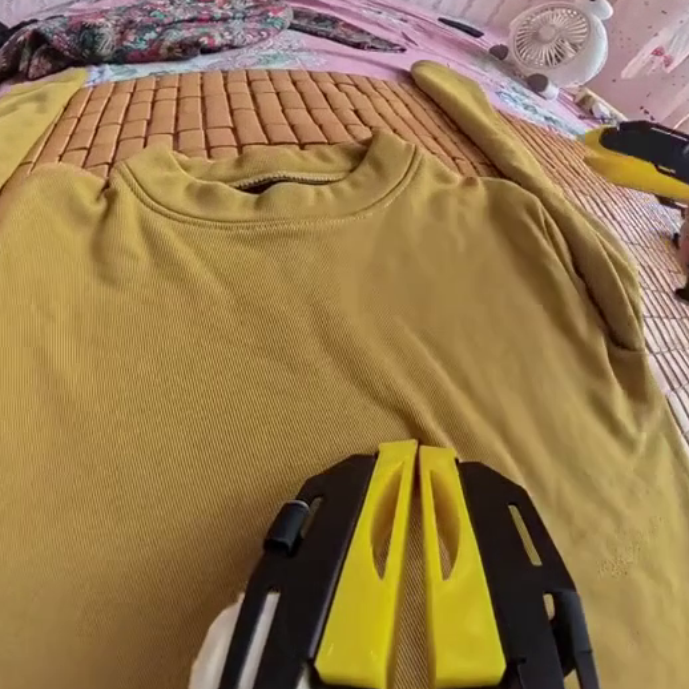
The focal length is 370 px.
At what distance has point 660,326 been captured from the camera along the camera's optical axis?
27.0 centimetres

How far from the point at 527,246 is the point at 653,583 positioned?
8.91 inches

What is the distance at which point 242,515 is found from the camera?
0.116 metres

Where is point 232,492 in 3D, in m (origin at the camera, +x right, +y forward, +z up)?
(-0.040, 0.120, -0.048)

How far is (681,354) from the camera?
26.0 centimetres

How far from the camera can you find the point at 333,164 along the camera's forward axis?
239 mm

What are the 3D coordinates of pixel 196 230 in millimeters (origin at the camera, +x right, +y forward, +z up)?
(-73, 180, 58)

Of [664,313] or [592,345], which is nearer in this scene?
[592,345]

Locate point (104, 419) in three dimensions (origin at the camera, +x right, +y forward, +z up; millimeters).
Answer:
(-89, 123, -22)

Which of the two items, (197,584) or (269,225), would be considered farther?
(269,225)

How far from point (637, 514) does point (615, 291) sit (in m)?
0.153

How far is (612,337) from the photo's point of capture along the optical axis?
0.217 metres

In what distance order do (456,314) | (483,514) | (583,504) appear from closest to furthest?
(483,514), (583,504), (456,314)

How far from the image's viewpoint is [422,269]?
20.2 cm

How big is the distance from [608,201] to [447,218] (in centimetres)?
32.5

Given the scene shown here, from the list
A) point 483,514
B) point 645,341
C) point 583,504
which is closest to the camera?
point 483,514

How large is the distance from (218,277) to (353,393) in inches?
3.17

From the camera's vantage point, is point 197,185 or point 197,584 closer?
point 197,584

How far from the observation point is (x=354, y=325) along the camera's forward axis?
17.1cm

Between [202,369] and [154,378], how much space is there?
19mm

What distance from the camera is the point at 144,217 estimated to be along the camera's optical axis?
178mm

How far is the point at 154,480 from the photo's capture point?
11.6 cm
